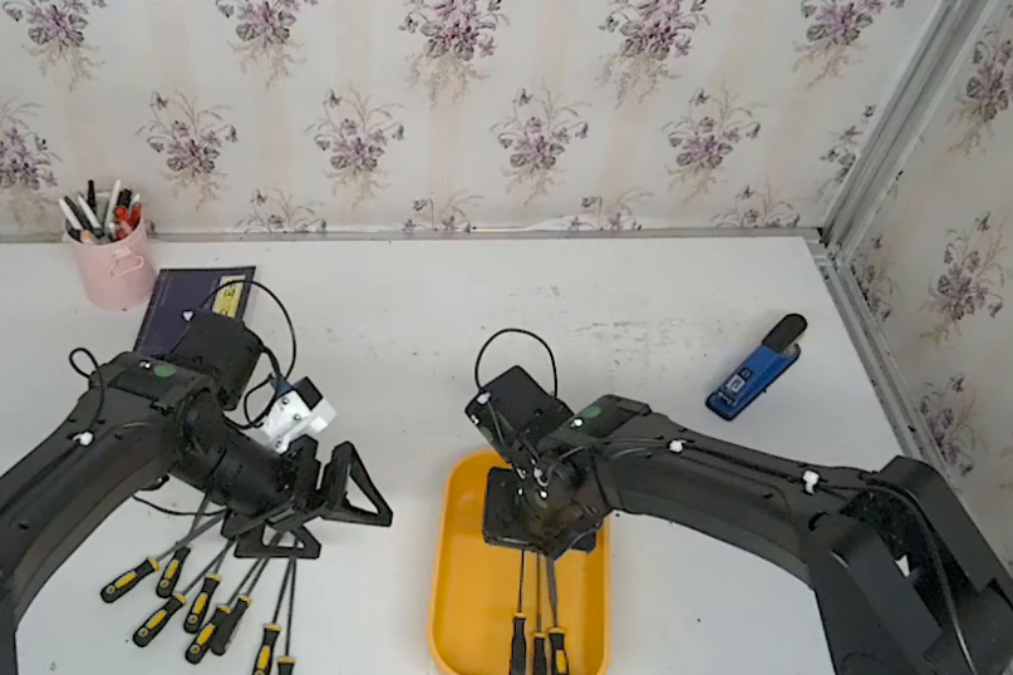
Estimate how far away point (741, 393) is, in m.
1.04
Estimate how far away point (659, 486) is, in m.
0.61
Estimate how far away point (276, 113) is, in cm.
113.1
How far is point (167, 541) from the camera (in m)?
0.95
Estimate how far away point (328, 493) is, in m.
0.70
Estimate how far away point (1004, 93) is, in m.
0.97
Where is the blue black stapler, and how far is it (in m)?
(778, 349), 1.057 m
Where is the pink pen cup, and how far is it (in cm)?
(109, 233), 105.2 cm
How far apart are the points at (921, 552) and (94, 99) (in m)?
0.96
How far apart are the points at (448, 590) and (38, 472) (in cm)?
49.9
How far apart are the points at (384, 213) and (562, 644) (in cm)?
61.0
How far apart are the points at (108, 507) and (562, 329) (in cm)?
69.9
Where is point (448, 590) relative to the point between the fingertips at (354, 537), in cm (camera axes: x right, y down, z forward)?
9.1, 8.0, 11.6
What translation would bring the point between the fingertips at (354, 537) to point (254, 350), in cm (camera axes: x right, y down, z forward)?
-8.1, -16.4, -4.8
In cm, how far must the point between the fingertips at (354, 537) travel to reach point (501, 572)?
20.0
